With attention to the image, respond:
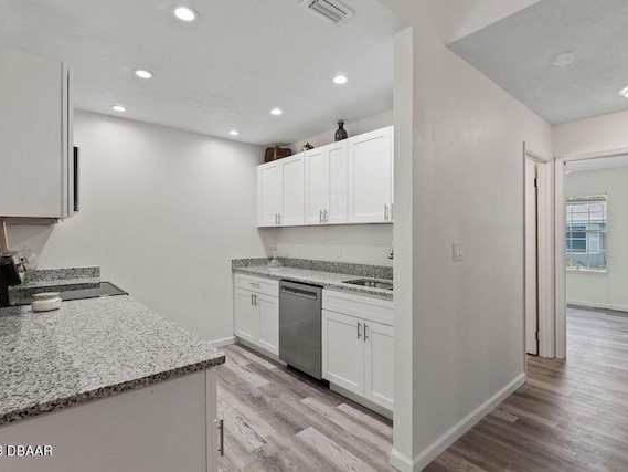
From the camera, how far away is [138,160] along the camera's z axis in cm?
348

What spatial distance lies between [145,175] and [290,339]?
2.26 m

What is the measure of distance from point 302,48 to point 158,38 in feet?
2.83

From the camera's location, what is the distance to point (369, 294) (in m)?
2.46

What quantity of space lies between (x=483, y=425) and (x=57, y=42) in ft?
12.1

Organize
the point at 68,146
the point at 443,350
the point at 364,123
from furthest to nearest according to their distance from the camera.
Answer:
the point at 364,123 → the point at 443,350 → the point at 68,146

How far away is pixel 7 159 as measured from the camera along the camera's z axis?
1.44 m

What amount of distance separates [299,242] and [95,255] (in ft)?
7.08

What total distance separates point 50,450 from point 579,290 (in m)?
7.57

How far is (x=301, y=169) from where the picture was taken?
12.3 feet

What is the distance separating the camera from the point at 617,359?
11.5ft

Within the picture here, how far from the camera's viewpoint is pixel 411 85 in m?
1.84

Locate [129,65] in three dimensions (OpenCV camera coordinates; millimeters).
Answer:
(-1272, -1172, 2324)

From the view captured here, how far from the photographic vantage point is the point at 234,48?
6.94 ft

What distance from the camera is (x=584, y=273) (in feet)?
19.9

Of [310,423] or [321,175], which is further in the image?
[321,175]

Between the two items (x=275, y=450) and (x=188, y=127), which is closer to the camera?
(x=275, y=450)

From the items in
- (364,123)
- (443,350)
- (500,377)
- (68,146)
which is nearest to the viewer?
(68,146)

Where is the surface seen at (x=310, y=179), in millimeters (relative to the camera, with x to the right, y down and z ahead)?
(-37, -606, 3639)

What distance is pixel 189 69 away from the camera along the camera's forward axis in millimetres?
2382

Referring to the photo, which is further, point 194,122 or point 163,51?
point 194,122

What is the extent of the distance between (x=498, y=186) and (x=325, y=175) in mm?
1574

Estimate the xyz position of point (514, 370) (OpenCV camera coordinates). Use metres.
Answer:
(1.72, 1.15, 2.90)
